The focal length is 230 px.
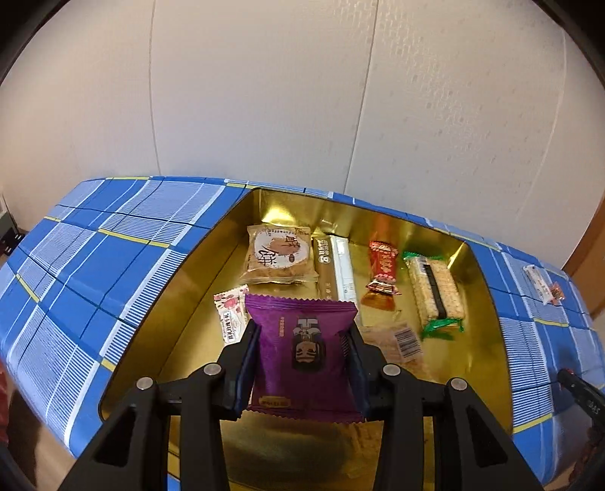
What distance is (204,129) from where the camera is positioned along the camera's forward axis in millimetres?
339

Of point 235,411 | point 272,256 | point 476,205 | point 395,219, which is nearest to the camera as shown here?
point 235,411

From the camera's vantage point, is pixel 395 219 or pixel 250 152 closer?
pixel 395 219

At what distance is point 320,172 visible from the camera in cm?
37.5

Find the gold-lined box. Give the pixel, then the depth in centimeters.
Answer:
(197, 272), 18.9 centimeters

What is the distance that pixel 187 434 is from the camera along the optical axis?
0.045m

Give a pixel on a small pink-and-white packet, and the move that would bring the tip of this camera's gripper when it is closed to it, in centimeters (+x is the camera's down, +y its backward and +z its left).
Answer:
(229,310), offset (0.4, -5.2, 5.9)

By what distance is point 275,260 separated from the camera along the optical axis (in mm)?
214

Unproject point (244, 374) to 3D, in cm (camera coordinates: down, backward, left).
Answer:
(4.1, -7.7, 2.1)

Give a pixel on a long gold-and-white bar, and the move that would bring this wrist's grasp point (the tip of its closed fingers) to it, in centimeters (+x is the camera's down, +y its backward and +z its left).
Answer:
(337,268), offset (-3.0, -10.2, -3.7)

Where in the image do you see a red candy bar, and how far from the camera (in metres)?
(383, 270), 0.228 metres

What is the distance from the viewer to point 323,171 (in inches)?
14.68

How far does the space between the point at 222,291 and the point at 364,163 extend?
0.973ft

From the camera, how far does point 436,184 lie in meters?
0.343

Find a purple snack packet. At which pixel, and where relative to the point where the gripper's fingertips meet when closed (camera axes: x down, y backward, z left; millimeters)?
[306,351], offset (4, 33, -3)

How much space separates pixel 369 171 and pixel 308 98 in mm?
159

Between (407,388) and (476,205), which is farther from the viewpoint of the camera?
(476,205)

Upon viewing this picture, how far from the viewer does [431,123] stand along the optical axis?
27.4cm

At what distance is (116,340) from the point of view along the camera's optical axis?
0.156 metres

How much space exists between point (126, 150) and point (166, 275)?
1.294 ft

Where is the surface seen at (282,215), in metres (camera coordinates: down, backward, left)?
(-0.059, -0.278, 0.022)

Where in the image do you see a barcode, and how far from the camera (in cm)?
[401, 340], 15.6 cm

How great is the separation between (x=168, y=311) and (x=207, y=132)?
336 millimetres
